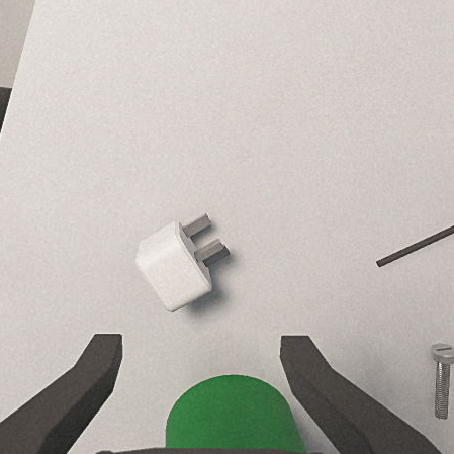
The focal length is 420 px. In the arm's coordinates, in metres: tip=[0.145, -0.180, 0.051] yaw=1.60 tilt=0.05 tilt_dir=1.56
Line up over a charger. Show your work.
Charger: at (178, 263)
Spot straight below the gripper: (191, 262)
Gap right in the image ≈ -0.007 m
Gap up in the image ≈ -0.001 m
Image right, in the arm's axes = (cos(yaw), sin(yaw)) = (cos(1.60), sin(1.60)) = (-0.029, 1.000)
Image up, in the arm's axes = (-sin(yaw), cos(yaw)) = (-1.000, -0.029)
Move = gap right · image right + gap up · image up = -0.007 · (-0.029, 1.000) + (-0.001) · (-1.000, -0.029) = (0.001, -0.007) m
Target = tip + move = (0.145, -0.180) + (0.001, -0.007) = (0.146, -0.187) m
Distance to move = √(0.001² + (-0.007)²) = 0.007 m
Lined up to begin with (within 0.02 m)? 0.007 < 0.02, so yes
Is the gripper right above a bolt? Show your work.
Bolt: at (442, 376)
Spot straight below the gripper: (191, 262)
Gap right in the image ≈ 0.169 m
Gap up in the image ≈ -0.094 m
Image right, in the arm's axes = (cos(yaw), sin(yaw)) = (cos(1.60), sin(1.60)) = (-0.029, 1.000)
Image up, in the arm's axes = (-sin(yaw), cos(yaw)) = (-1.000, -0.029)
Move = gap right · image right + gap up · image up = 0.169 · (-0.029, 1.000) + (-0.094) · (-1.000, -0.029) = (0.089, 0.172) m
Target = tip + move = (0.145, -0.180) + (0.089, 0.172) = (0.234, -0.008) m
Distance to move = √(0.089² + 0.172²) = 0.194 m
Lined up (within 0.02 m)? 0.194 ≥ 0.02, so no
